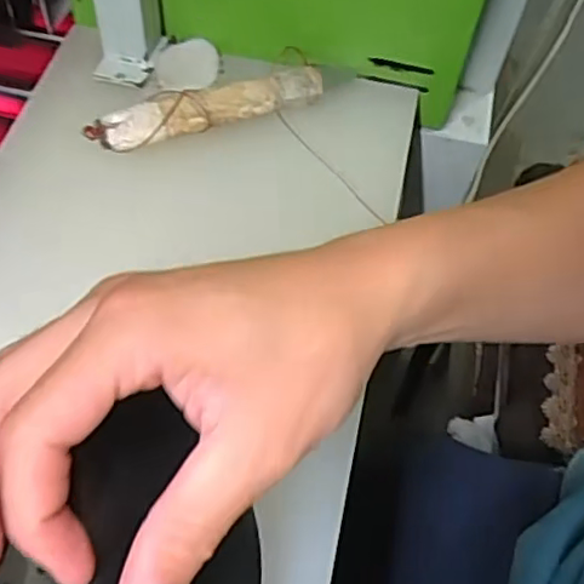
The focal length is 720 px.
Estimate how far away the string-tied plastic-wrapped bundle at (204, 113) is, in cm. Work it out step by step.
Edges: (86, 137), (321, 75)
Actual span ≈ 14.9 cm
Span in the image = sqrt((321 - 86)^2 + (137 - 75)^2) = 243 px
Distance = focal length * actual span / span in the image = 720 * 14.9 / 243 = 44.1 cm
